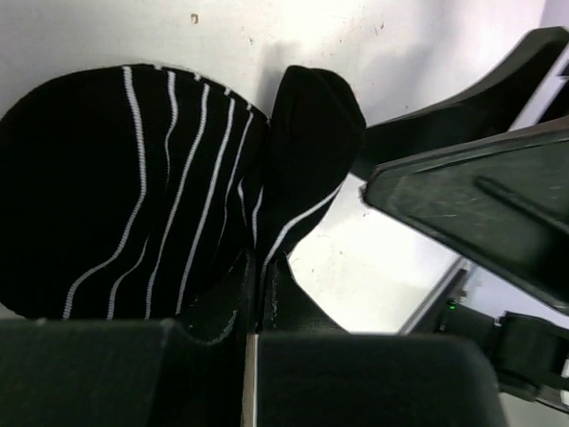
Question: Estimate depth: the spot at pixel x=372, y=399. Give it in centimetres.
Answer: Roughly 2.9 cm from the viewpoint.

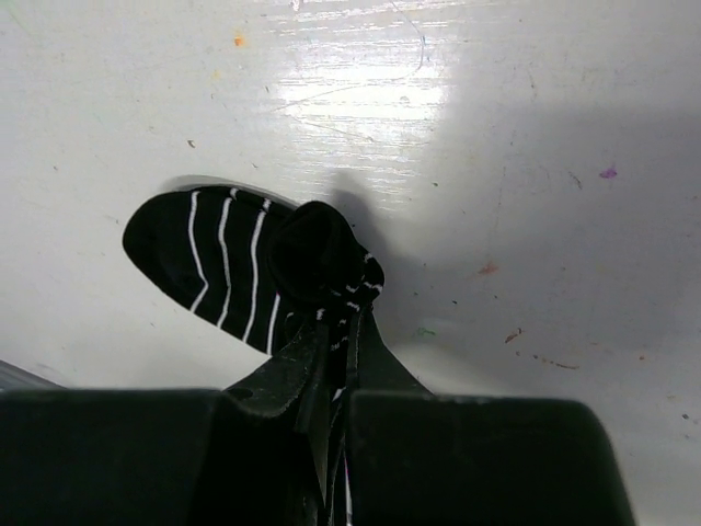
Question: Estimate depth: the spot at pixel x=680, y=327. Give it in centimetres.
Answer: Roughly 11.1 cm from the viewpoint.

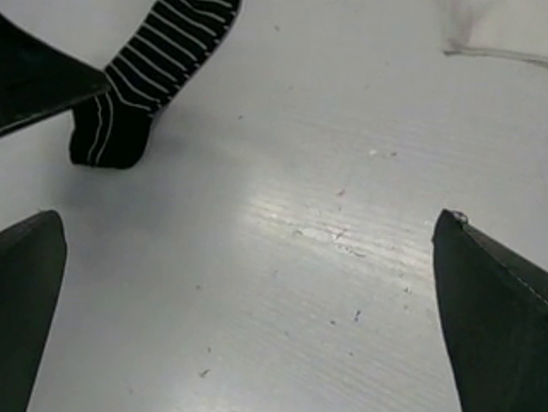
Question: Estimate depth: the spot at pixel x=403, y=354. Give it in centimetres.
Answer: Roughly 38.8 cm from the viewpoint.

